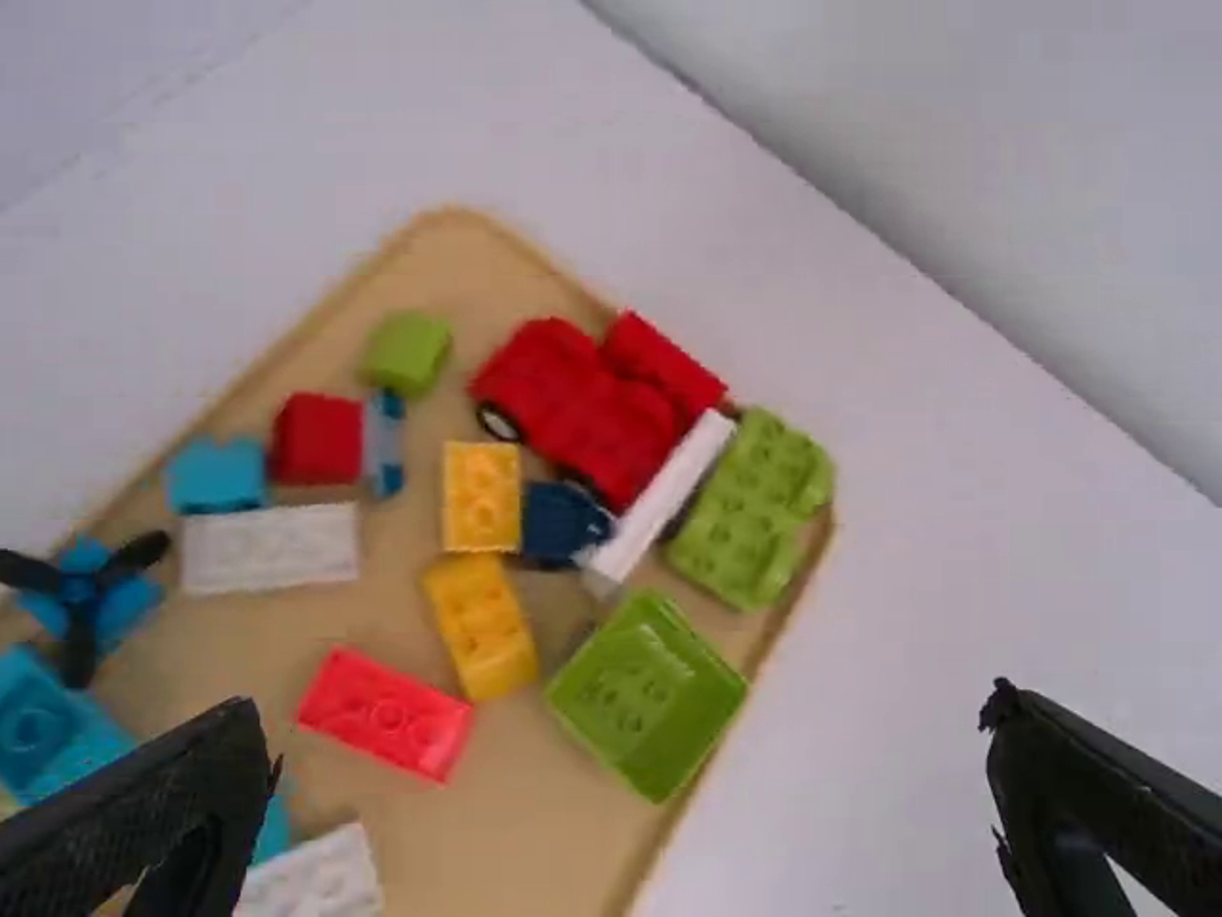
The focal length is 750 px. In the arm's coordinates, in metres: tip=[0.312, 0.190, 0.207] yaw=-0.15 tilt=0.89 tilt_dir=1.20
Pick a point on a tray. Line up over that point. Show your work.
Tray: pixel (543, 833)
Where the gripper would land: (475, 769)
Offset right in the image ~ 0.030 m
Offset up in the image ~ -0.025 m
Image right, in the arm's axes = (cos(yaw), sin(yaw)) = (cos(-0.15), sin(-0.15)) = (0.989, -0.149)
Image up, in the arm's axes = (-sin(yaw), cos(yaw)) = (0.149, 0.989)
Move = offset right * image right + offset up * image up = 0.030 * (0.989, -0.149) + (-0.025) * (0.149, 0.989) = (0.026, -0.029) m
Goal = tip + move = (0.312, 0.190) + (0.026, -0.029) = (0.338, 0.161) m
Length of the move = sqrt(0.026**2 + (-0.029)**2) = 0.039 m
Already lined up (within 0.02 m)? 0.039 >= 0.02, so no
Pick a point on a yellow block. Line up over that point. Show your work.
Yellow block: pixel (482, 625)
Where the gripper would land: (475, 769)
Offset right in the image ~ -0.003 m
Offset up in the image ~ 0.055 m
Image right, in the arm's axes = (cos(yaw), sin(yaw)) = (cos(-0.15), sin(-0.15)) = (0.989, -0.149)
Image up, in the arm's axes = (-sin(yaw), cos(yaw)) = (0.149, 0.989)
Move = offset right * image right + offset up * image up = -0.003 * (0.989, -0.149) + 0.055 * (0.149, 0.989) = (0.005, 0.055) m
Goal = tip + move = (0.312, 0.190) + (0.005, 0.055) = (0.317, 0.245) m
Length of the move = sqrt(0.005**2 + 0.055**2) = 0.055 m
Already lined up (within 0.02 m)? 0.055 >= 0.02, so no
